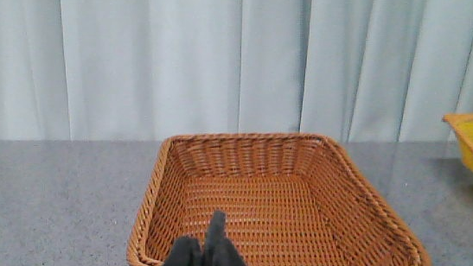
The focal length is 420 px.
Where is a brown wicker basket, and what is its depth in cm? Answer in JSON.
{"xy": [276, 212], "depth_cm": 51.2}
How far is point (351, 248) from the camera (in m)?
0.428
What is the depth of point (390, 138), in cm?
81.1
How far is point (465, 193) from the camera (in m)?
0.588
